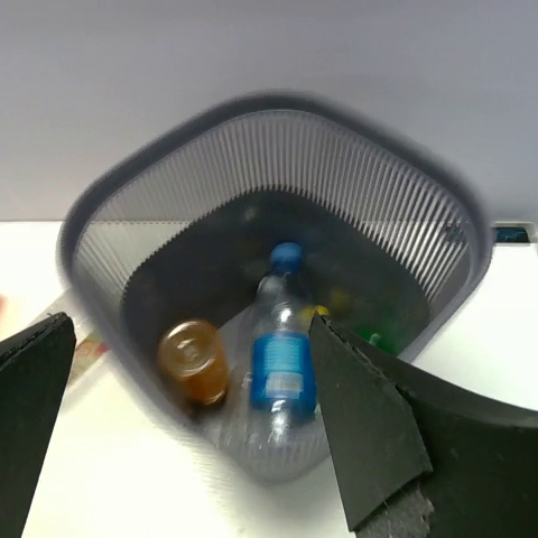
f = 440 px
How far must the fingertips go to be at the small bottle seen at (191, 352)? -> 11.8 inches
